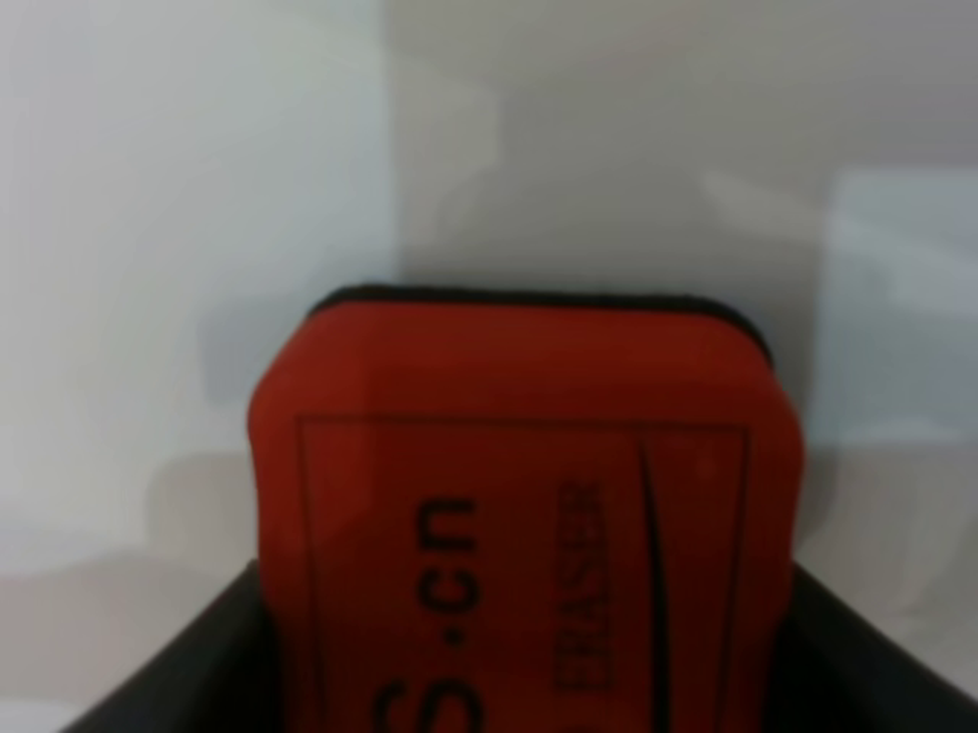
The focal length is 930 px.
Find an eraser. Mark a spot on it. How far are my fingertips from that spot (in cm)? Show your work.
Where the fingertips would meet: pixel (511, 600), depth ≈ 12.0 cm
Eraser: pixel (527, 504), depth ≈ 9.4 cm
Forward = object depth − fingertip depth = 9.4 − 12.0 = -2.6 cm
Right of the fingertips ≈ 0.1 cm
Down from the fingertips ≈ -1.6 cm
Total distance = √(forward² + right² + down²) = √((-2.6)² + 0.1² + (-1.6)²) = 3.1 cm
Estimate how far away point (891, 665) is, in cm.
8.8
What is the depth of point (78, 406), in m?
0.113
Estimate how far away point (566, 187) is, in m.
0.101
